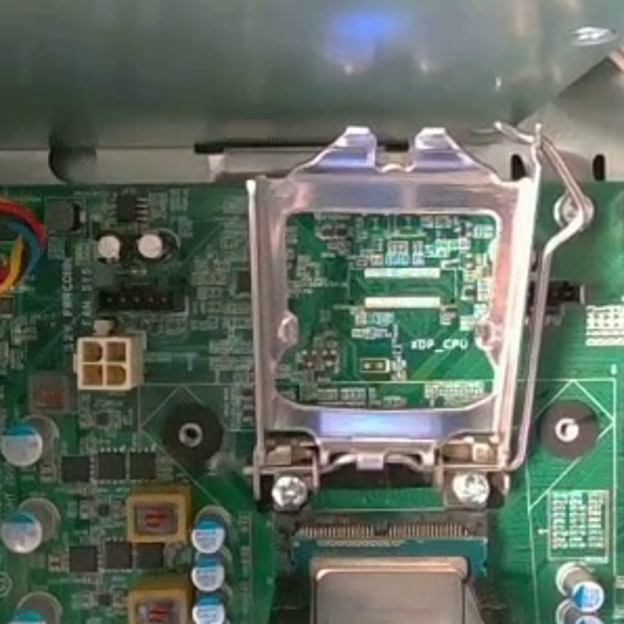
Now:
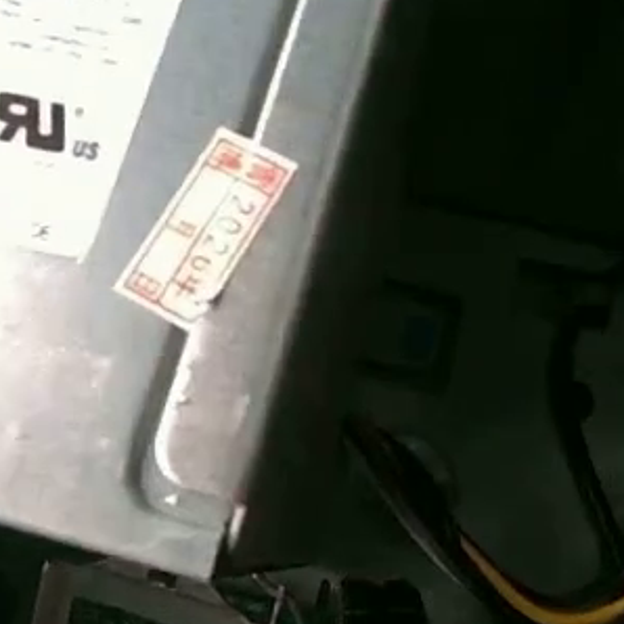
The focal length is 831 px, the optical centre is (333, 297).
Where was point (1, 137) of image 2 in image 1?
out of view
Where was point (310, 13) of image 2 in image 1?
out of view
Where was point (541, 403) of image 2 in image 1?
out of view
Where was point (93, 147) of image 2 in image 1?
out of view
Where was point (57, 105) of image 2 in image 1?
out of view
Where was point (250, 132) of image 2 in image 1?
out of view
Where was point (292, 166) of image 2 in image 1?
out of view
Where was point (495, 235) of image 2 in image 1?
out of view
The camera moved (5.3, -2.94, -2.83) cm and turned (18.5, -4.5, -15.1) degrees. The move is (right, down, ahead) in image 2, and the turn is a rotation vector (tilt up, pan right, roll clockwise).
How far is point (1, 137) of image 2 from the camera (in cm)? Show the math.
Match in image 1: out of view, so can't triangulate
Estimated depth ~ 6.4 cm
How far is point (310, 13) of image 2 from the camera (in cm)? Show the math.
Match in image 1: out of view, so can't triangulate
Estimated depth ~ 6.7 cm
